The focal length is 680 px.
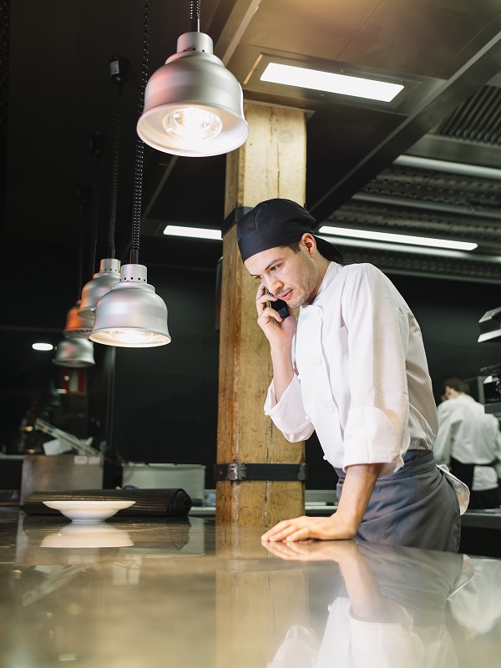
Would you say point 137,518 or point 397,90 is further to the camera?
point 397,90

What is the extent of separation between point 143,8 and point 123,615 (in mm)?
2662

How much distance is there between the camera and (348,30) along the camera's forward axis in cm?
252

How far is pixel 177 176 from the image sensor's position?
3924 millimetres

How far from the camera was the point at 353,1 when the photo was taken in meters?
2.36

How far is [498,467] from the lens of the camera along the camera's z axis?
17.1ft

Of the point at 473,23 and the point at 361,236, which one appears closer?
the point at 473,23

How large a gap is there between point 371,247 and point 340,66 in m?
2.82

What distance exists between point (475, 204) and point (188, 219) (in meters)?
1.99

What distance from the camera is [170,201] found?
435cm

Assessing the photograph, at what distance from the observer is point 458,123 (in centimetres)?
389

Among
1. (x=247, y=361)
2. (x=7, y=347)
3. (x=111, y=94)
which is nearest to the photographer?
(x=247, y=361)

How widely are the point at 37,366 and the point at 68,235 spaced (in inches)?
47.0

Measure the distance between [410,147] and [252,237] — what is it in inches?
81.8

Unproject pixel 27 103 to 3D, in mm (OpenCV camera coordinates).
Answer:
(-1142, -1176, 3477)

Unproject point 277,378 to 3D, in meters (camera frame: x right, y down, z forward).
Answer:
(0.08, 0.13, 2.02)

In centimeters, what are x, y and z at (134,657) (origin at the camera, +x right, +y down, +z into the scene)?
(-8, 22, 46)

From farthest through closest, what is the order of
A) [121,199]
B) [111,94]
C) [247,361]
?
[121,199] → [111,94] → [247,361]

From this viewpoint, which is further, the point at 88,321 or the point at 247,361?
the point at 88,321

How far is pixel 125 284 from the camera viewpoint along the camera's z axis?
2299 mm

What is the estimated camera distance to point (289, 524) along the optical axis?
1.33 meters

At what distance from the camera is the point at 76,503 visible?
1924 millimetres

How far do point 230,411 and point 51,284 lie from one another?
3709mm
